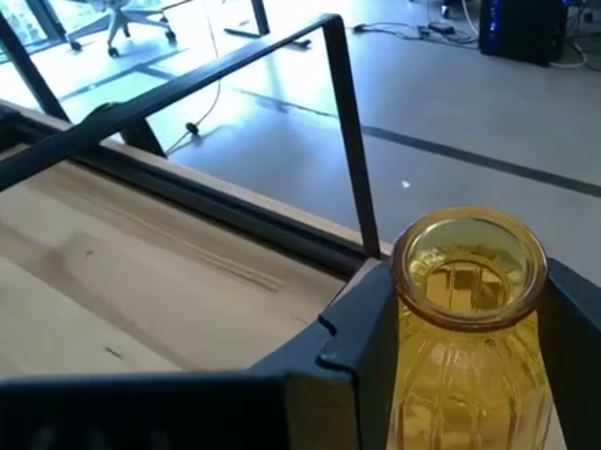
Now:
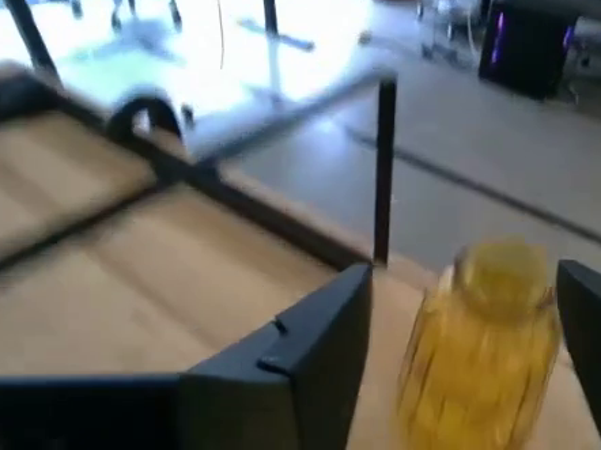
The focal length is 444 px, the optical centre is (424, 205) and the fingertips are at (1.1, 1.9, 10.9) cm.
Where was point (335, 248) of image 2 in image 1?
[333, 246]
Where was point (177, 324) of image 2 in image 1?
[158, 355]
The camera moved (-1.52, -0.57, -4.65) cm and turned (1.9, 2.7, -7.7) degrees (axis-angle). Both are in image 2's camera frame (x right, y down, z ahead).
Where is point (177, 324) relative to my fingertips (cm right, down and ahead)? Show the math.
In image 1: (158, 355)
Lens distortion: small
Corrected for the turn = (158, 355) rotated by (-1.9, -2.7, 7.7) degrees = (106, 336)
Shift in x = 106 - 177 = -71 px
Pixels from centre = 106 - 424 = -318 px
Depth = (focal length · move right - pixels from centre · move ahead) / shift = (444 · (-1.52) - (-318) · (-4.65)) / (-71) = (-674.88 - 1478.7) / (-71) = -2153.58 / (-71) = 30.3 cm
Right of the camera ≈ -17.0 cm
Down from the camera ≈ 8.2 cm
From the fingertips = (right, down, depth) - fingertips = (-17.0, 8.2, 30.3) - (1.1, 1.9, 10.9) = (-18.1, 6.3, 19.4) cm
Between the fingers? no
